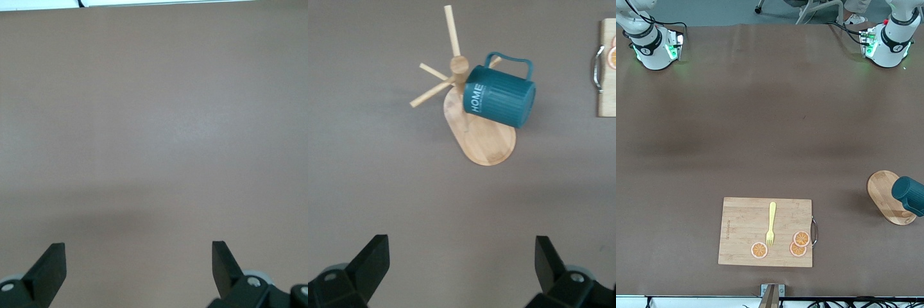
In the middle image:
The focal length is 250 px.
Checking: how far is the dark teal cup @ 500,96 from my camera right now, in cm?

That's 37.0 centimetres.

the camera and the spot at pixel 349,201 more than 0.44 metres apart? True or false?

True

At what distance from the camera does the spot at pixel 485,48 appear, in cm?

It's roughly 61.1 centimetres from the lens.

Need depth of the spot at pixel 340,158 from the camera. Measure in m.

Somewhere near 0.637 metres.

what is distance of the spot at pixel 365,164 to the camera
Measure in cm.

The spot at pixel 365,164 sits about 63.7 centimetres away.

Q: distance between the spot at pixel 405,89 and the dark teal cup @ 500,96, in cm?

~32.8 centimetres

